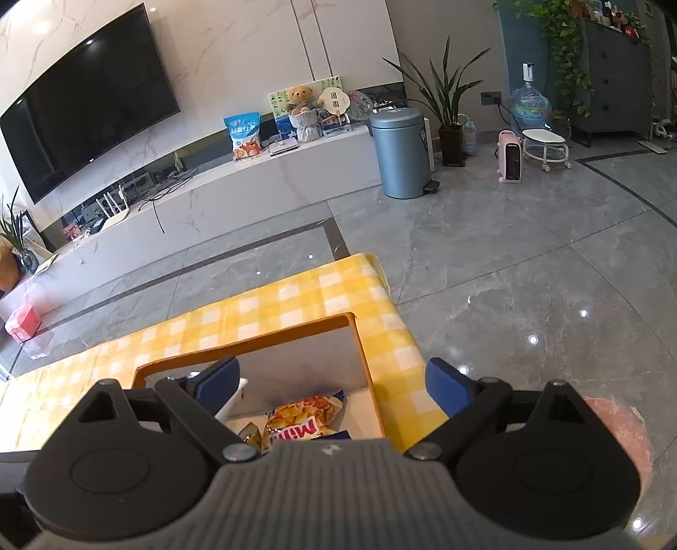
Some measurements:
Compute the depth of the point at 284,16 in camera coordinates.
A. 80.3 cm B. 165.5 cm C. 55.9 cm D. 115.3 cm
D
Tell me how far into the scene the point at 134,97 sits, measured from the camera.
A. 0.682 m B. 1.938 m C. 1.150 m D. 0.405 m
C
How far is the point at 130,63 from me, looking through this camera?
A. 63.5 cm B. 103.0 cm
B
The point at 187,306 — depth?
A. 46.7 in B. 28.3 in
A
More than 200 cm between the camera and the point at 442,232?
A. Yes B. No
B
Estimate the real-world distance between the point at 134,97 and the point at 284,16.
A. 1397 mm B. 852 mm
B
